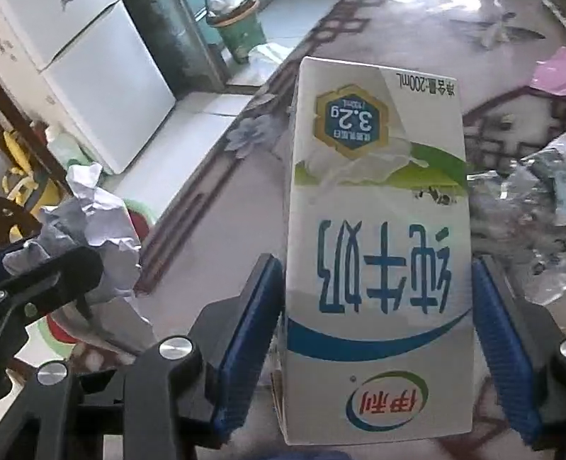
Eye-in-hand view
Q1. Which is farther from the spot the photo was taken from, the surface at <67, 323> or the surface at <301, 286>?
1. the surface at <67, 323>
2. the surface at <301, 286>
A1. 1

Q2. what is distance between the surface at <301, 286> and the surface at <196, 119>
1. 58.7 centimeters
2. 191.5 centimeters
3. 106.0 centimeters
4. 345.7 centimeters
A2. 2

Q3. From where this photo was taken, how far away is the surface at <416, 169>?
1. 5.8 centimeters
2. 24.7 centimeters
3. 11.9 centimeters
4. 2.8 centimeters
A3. 3

